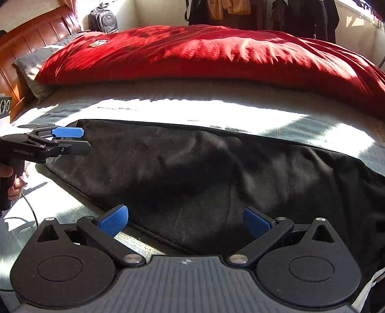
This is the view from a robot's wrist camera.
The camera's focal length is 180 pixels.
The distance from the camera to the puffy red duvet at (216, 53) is forty-three centimetres.
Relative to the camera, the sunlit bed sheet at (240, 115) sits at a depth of thirty-seven centimetres.
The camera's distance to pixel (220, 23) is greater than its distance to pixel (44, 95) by forty-five centimetres.
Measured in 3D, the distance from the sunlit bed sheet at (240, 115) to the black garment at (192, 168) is seventeen centimetres.
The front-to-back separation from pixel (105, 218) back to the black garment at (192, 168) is twenty centimetres.
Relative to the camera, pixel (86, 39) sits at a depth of seventy-three centimetres.
